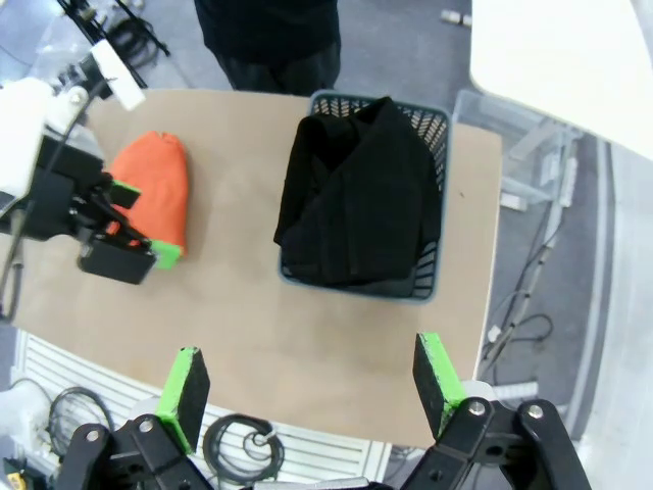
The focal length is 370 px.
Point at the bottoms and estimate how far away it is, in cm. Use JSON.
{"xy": [357, 195], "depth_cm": 44.7}
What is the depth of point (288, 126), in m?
0.672
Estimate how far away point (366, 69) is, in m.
1.650
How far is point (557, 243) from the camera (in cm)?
147.7
